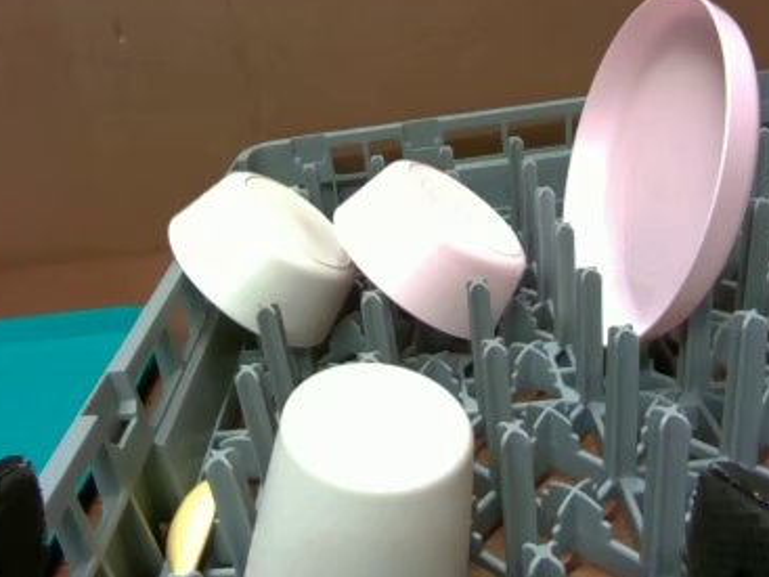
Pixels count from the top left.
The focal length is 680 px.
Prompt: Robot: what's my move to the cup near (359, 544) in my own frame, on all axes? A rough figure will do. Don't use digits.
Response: Zero centimetres left, eight centimetres down, six centimetres forward

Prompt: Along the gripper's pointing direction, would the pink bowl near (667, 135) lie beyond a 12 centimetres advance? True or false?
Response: True

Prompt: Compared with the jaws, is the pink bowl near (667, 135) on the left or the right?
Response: Right

